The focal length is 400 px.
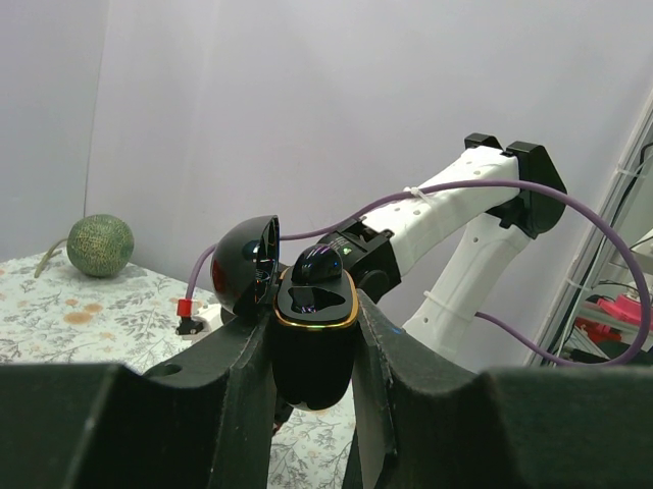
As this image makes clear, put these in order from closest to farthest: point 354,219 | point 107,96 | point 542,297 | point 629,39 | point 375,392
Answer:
point 375,392 → point 354,219 → point 629,39 → point 542,297 → point 107,96

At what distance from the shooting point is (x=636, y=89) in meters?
0.65

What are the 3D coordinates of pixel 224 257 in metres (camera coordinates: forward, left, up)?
(0.111, 0.026, -0.002)

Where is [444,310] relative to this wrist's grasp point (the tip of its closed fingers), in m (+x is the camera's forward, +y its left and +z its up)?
(0.348, -0.158, -0.059)

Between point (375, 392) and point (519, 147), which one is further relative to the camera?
point (519, 147)

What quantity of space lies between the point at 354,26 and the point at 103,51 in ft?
1.77

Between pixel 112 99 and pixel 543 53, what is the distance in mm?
848

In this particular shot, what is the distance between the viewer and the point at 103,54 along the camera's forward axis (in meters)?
0.84

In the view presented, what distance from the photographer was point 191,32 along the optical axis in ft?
2.59

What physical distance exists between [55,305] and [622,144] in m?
0.99

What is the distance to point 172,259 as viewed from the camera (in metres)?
0.92

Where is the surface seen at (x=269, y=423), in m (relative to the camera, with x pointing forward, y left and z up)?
(0.110, 0.013, -0.048)

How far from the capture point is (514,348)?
31.28 inches

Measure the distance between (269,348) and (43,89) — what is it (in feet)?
2.92

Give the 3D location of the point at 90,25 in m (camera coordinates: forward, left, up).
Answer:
(0.803, 0.464, 0.452)

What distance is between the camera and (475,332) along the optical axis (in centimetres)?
80.6

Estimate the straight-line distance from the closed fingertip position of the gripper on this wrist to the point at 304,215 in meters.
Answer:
0.68

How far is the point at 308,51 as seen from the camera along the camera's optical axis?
0.75 m

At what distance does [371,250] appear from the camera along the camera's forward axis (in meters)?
0.38

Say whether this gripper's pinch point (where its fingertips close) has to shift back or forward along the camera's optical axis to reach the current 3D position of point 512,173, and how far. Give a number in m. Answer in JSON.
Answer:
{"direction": "forward", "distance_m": 0.279}

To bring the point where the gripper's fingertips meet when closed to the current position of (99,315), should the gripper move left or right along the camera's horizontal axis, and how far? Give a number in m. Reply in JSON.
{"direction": "left", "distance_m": 0.364}

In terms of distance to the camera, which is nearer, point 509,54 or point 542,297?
point 509,54

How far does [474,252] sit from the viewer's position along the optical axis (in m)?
0.49

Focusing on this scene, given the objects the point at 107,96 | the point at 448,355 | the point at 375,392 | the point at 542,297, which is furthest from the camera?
the point at 107,96

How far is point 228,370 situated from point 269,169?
77.0 cm

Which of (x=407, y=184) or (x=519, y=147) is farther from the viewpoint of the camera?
(x=407, y=184)

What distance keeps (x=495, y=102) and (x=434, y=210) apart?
16.06 inches
